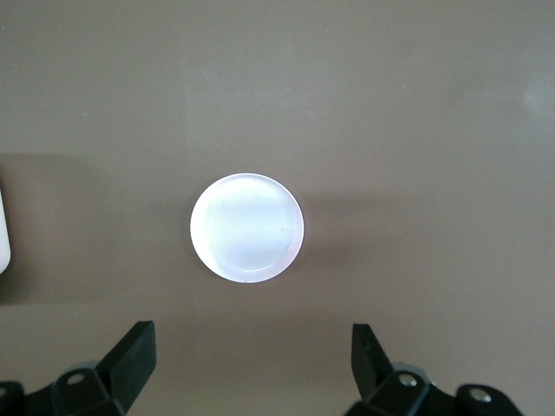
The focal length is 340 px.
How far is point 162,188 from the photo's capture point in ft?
1.811

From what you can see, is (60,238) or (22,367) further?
(22,367)

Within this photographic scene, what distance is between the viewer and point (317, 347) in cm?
61.0

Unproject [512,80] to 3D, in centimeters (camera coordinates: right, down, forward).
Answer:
(37.6, -20.9, 53.5)

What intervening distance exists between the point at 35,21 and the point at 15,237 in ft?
1.128

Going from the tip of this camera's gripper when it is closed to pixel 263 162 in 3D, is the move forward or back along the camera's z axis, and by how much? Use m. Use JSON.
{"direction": "forward", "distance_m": 0.385}

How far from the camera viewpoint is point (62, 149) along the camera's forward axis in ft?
1.757

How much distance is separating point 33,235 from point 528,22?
871mm

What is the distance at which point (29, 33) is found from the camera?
504mm

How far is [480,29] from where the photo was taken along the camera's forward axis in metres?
0.520

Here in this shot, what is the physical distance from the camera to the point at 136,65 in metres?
0.516

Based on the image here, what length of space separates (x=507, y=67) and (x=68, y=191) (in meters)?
0.739

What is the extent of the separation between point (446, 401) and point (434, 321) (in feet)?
1.882

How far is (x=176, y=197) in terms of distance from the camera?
555mm

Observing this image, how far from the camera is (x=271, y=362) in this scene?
61.3 cm

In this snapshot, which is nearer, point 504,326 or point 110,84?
point 110,84

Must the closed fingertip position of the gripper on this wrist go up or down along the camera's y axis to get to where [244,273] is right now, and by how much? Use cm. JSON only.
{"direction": "down", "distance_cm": 4.9}

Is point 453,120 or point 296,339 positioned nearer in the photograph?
point 453,120

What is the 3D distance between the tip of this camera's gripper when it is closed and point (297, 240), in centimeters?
39.8

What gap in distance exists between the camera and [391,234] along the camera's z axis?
22.68 inches

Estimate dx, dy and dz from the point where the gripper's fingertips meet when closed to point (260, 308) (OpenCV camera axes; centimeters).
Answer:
(-2.3, 11.5, 43.0)

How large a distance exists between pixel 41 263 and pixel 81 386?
1.914 feet

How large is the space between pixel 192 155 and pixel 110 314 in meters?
0.318

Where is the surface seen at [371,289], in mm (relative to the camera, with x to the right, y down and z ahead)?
(163, 143, 593)

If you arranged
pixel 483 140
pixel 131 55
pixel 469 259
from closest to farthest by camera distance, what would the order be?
1. pixel 131 55
2. pixel 483 140
3. pixel 469 259

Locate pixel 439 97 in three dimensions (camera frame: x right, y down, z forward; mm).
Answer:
(257, -181, 537)

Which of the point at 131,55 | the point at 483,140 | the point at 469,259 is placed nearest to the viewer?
the point at 131,55
